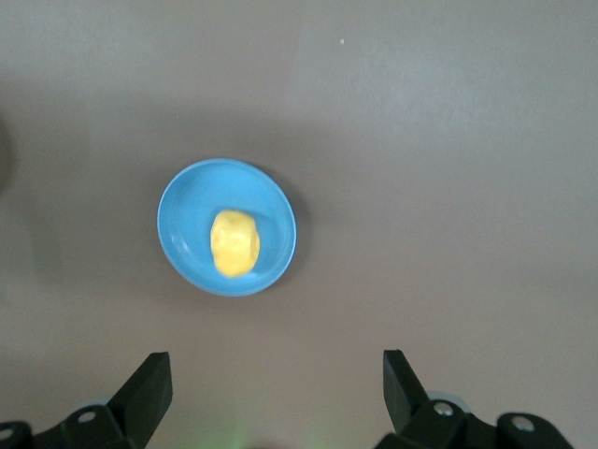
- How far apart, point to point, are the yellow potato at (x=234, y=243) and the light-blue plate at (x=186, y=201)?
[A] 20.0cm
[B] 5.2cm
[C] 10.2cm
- C
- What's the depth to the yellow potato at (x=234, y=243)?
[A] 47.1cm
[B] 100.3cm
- A
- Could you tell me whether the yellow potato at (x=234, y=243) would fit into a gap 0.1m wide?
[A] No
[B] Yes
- B
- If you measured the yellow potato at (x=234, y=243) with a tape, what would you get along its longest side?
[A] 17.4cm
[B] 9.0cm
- B
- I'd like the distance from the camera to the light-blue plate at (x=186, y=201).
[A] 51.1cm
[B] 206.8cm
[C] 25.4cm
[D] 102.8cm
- A
